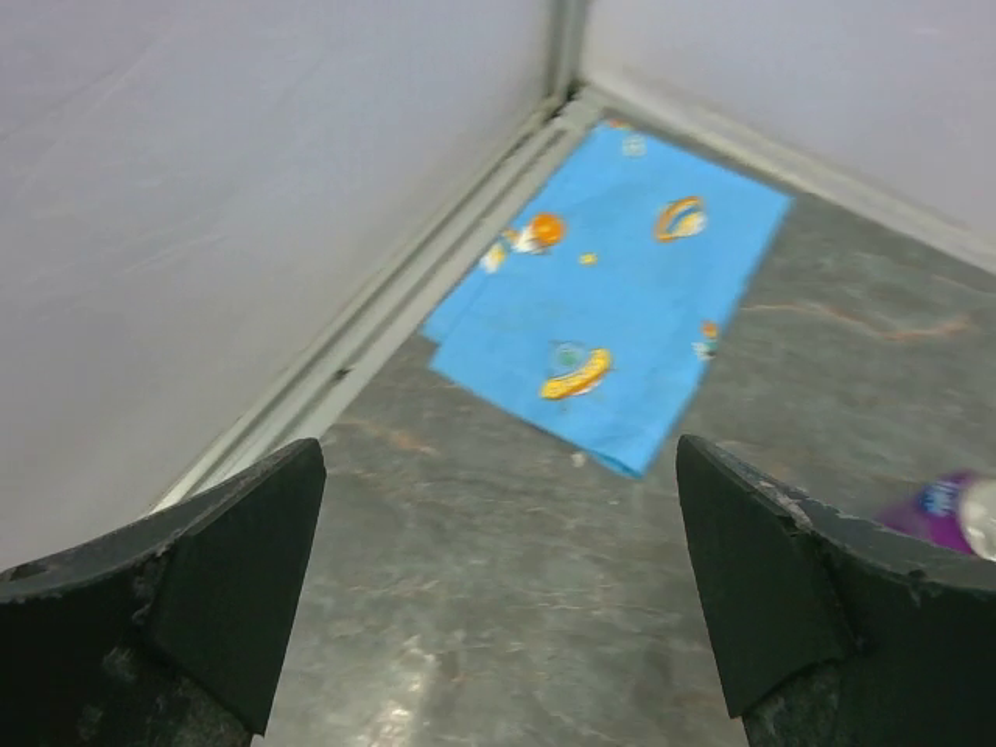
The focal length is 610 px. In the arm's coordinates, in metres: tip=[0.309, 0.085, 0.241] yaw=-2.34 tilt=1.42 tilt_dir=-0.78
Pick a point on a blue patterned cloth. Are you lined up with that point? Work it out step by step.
Blue patterned cloth: at (623, 298)
Going straight down, the gripper lands at: (481, 614)
Error right in the image ≈ 0.101 m
Error up in the image ≈ 0.215 m
Image right, in the arm's axes = (cos(yaw), sin(yaw)) = (cos(-2.34), sin(-2.34)) = (-0.696, -0.718)
Image up, in the arm's axes = (-sin(yaw), cos(yaw)) = (0.718, -0.696)
Move = error right × image right + error up × image up = 0.101 × (-0.696, -0.718) + 0.215 × (0.718, -0.696) = (0.084, -0.222) m
Target = tip + move = (0.309, 0.085) + (0.084, -0.222) = (0.393, -0.137) m
Length of the move = √(0.084² + (-0.222)²) = 0.237 m
Lined up (within 0.02 m)? 0.237 ≥ 0.02, so no
